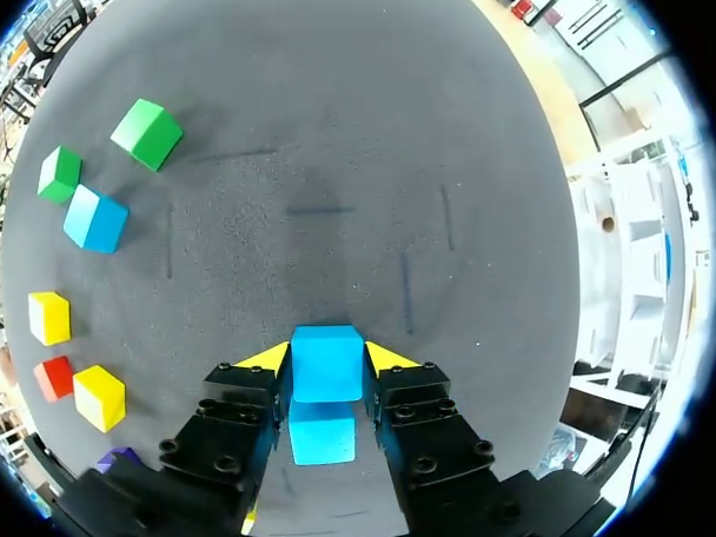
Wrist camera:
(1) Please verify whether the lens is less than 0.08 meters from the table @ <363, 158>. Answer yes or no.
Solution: No
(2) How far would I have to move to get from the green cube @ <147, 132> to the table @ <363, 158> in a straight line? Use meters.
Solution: 0.123 meters
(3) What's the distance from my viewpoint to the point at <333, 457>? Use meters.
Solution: 0.093 meters
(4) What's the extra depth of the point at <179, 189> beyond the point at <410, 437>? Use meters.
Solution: 0.052 meters
